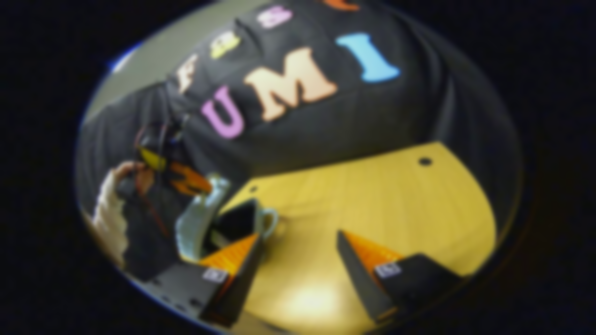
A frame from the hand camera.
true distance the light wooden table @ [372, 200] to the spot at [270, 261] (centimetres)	39
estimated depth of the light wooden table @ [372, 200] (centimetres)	43
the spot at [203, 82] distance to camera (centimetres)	70
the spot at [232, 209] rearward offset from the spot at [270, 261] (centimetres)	20
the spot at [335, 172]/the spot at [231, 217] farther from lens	spot at [335, 172]
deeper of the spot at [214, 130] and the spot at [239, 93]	spot at [214, 130]
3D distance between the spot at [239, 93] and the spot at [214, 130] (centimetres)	34
